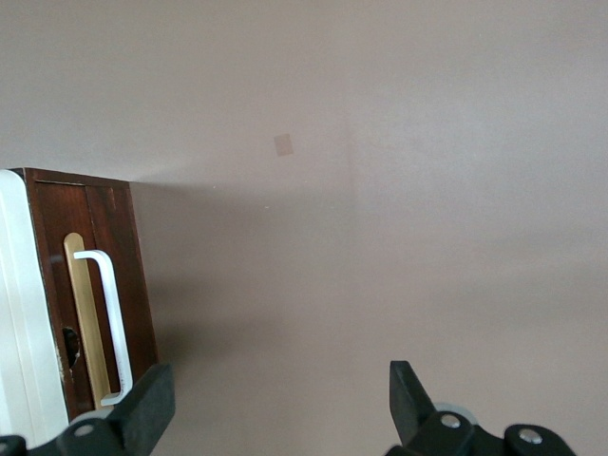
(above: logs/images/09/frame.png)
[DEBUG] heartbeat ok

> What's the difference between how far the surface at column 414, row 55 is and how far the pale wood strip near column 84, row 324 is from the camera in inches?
5.7
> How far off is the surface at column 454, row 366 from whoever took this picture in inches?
22.6
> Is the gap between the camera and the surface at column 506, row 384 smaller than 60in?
Yes.
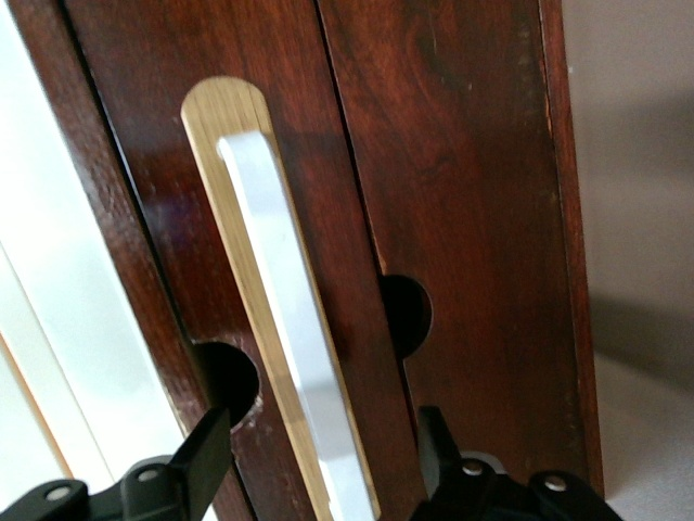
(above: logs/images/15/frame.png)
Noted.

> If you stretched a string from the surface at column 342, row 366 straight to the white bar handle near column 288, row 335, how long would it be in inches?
2.1
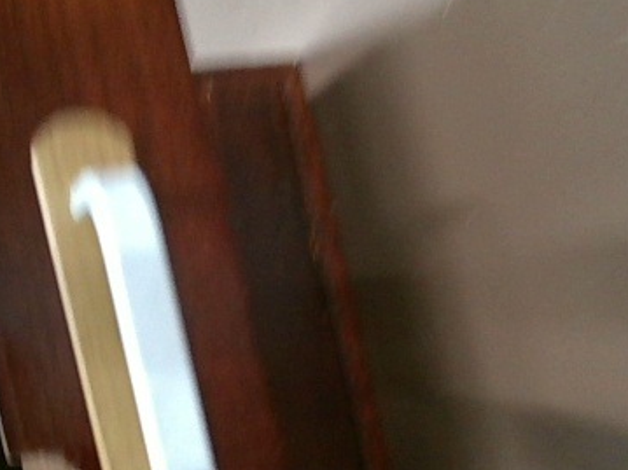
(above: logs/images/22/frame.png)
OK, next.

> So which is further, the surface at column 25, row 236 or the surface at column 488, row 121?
surface at column 488, row 121
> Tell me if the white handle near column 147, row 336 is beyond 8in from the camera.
No.
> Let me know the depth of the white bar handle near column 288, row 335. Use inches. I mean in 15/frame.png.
5.4
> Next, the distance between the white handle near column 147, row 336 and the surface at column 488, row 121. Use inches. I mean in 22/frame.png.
6.6
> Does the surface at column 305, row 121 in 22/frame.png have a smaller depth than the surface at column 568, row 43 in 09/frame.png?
Yes.
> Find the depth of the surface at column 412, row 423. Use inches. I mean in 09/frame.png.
4.6
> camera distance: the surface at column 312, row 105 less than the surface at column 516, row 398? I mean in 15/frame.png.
Yes.
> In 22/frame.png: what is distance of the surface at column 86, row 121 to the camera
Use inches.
6.4
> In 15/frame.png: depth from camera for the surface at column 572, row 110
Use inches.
7.6
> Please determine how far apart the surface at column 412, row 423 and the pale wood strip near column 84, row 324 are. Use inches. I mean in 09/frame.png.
14.9
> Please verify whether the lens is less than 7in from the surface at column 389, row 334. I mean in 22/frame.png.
No.
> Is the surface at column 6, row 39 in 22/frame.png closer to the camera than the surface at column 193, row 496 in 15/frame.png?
No.
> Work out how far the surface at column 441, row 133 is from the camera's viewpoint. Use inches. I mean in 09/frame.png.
21.3
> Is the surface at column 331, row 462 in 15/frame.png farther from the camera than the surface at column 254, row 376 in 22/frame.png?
No.
